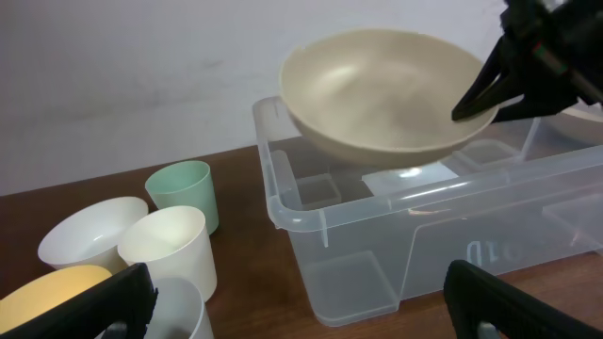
Depth estimate for the point at (x=570, y=234), please.
Answer: 27.3 centimeters
Camera-to-point at (x=180, y=313) range?
Answer: 24.1 centimeters
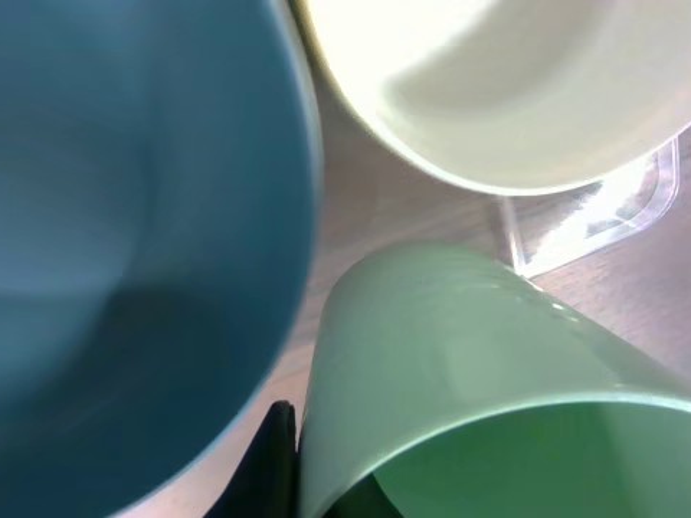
Depth estimate for the point at (x=660, y=274), please.
Answer: 23.9 centimeters
Camera-to-point at (x=140, y=475) range?
Answer: 13.4 centimeters
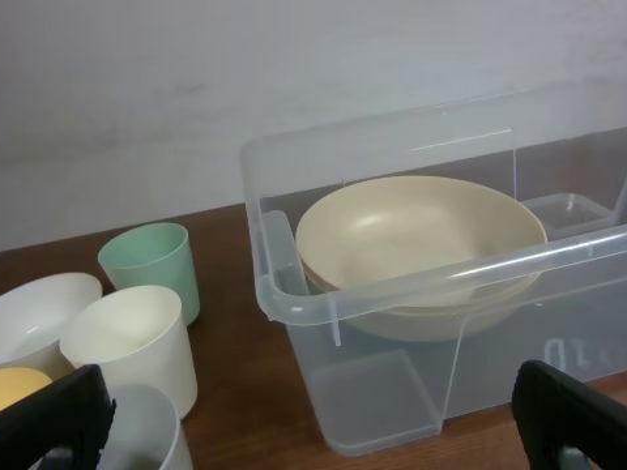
Depth estimate for the point at (x=45, y=291), please.
Answer: 42.1 centimeters
Camera-to-point at (x=481, y=203) range?
Answer: 40.6 centimeters
